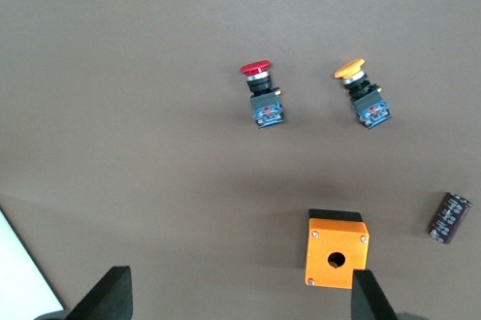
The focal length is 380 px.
The orange box has a width of 72 millimeters.
